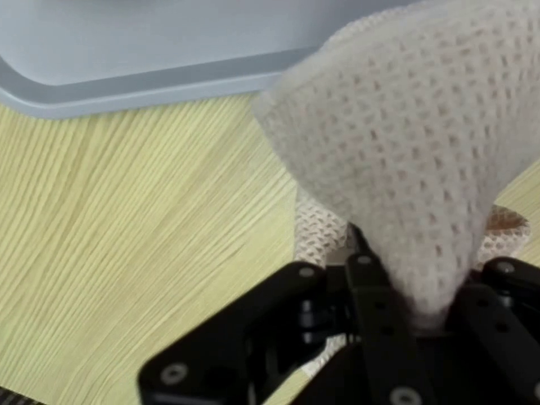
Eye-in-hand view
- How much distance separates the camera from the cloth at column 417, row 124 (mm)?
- about 106 mm
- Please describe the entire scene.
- A black gripper with visible screws extends from the bottom of the view, and a whitish textured cloth with small holes is bunched up at its jaws. Beneath it is a pale yellow surface with a wood-grain pattern. Part of a grey object with a raised rim and a rounded corner, resembling a tray, is visible at the top.
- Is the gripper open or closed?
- The gripper appears to be closed on the fabric.
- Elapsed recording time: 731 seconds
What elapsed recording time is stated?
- 731 seconds
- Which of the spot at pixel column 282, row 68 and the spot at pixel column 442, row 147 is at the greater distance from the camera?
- the spot at pixel column 282, row 68
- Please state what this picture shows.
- The picture shows a black robotic gripper with a pale, perforated cloth at its jaws, above a light wood-grain surface with a grey tray-like object at the edge of the view.
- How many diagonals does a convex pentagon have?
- Five diagonals
